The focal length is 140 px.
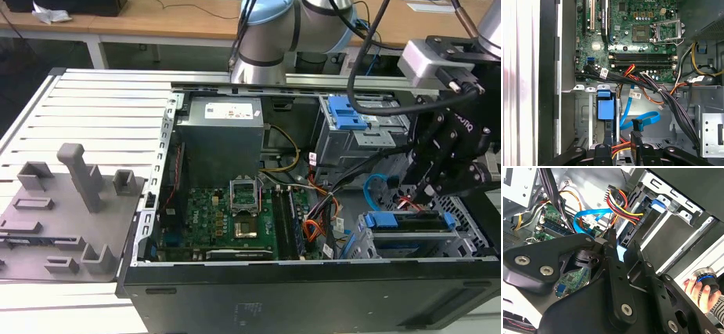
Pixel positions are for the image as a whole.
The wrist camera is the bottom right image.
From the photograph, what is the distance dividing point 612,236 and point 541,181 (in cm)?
14.3

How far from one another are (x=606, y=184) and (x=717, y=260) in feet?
1.24

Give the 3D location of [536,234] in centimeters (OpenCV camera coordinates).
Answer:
(-19.2, -3.9, 34.1)

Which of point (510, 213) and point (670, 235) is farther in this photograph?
point (670, 235)

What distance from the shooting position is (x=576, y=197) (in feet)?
0.95

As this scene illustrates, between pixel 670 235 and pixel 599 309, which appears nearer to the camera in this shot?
pixel 599 309

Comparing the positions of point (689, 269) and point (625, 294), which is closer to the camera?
point (625, 294)

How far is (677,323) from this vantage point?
69 millimetres

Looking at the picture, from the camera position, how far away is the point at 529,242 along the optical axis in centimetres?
32.5

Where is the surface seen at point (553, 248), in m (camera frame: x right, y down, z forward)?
(-0.035, -0.001, 0.082)

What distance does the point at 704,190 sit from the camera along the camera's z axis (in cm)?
13.8

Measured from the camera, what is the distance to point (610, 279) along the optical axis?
0.251 ft

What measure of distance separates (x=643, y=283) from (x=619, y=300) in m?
0.04

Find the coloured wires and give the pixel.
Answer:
(624,213)

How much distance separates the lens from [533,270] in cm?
6.3

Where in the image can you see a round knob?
(706, 279)

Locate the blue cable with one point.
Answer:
(588, 212)

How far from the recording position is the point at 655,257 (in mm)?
267

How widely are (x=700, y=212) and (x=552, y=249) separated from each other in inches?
6.34

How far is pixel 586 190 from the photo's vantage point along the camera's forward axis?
301 millimetres
